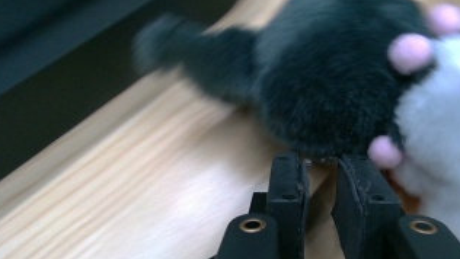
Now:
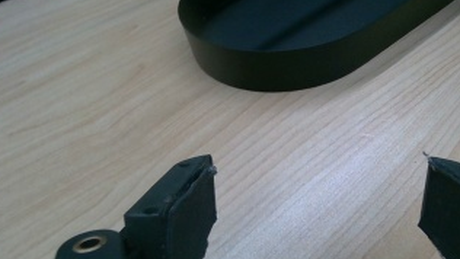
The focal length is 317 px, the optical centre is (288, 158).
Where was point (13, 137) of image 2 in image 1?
out of view
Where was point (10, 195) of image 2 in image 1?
out of view
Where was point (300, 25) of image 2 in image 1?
out of view
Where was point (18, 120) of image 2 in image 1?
out of view
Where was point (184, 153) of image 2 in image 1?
out of view
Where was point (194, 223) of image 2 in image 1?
on the gripper
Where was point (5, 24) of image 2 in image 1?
out of view
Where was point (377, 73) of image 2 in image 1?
out of view
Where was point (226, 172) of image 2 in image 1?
out of view
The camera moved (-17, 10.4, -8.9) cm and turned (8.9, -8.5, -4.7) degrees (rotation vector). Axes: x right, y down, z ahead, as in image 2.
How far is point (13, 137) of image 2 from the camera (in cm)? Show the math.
Same point in image 1: out of view, so can't triangulate
Depth by eye ≈ 20.4 cm
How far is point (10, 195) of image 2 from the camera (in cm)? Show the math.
Same point in image 1: out of view, so can't triangulate
Depth by eye ≈ 17.6 cm
